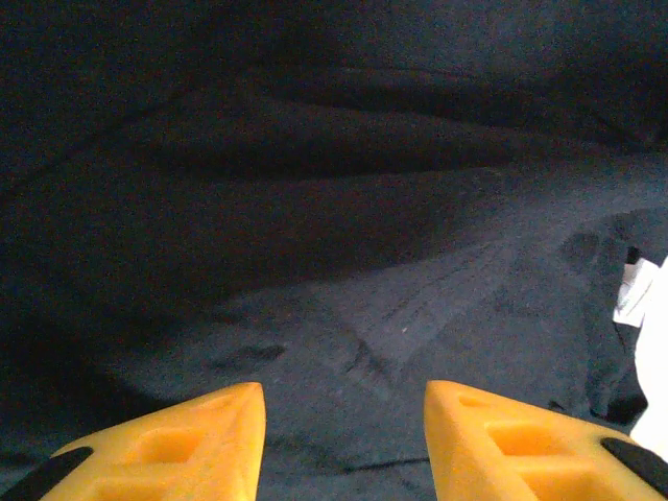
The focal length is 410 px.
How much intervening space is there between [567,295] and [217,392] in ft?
0.568

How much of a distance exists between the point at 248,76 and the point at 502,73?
0.093 meters

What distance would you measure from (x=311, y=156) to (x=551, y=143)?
92 millimetres

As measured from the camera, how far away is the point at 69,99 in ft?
0.282

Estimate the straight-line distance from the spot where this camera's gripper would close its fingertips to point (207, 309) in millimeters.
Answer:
46

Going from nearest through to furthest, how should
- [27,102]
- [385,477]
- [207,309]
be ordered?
1. [27,102]
2. [207,309]
3. [385,477]

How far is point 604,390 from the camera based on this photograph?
0.748ft

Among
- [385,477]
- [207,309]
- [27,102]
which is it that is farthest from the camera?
[385,477]

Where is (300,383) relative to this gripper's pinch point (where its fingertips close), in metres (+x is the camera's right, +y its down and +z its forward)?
(-0.014, 0.009, 0.038)

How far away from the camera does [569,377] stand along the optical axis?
0.681 feet

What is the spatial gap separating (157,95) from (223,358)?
0.250ft

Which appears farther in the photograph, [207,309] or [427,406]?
[207,309]

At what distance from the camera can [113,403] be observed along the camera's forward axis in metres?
0.114

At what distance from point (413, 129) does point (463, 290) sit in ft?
0.216

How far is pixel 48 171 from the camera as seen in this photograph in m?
0.088

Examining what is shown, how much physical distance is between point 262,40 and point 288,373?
0.096 m

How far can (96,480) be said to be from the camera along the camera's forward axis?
5.6cm

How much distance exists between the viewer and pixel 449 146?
5.10 inches

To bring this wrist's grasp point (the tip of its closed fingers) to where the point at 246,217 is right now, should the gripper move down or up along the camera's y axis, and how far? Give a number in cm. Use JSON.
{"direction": "up", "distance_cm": 4.3}

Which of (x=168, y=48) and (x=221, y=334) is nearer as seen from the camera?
(x=168, y=48)

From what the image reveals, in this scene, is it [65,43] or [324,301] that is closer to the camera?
[65,43]

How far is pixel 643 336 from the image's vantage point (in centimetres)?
23.7

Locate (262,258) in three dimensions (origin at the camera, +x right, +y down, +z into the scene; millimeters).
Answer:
(-20, 2, 111)

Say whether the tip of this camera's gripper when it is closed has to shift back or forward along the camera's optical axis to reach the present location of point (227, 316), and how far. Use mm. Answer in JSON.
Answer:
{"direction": "forward", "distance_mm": 20}

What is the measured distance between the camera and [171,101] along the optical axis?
96 mm

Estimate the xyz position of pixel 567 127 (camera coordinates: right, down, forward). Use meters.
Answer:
(0.089, -0.048, 0.156)

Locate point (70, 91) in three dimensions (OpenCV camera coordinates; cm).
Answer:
(-5.7, -3.4, 8.6)
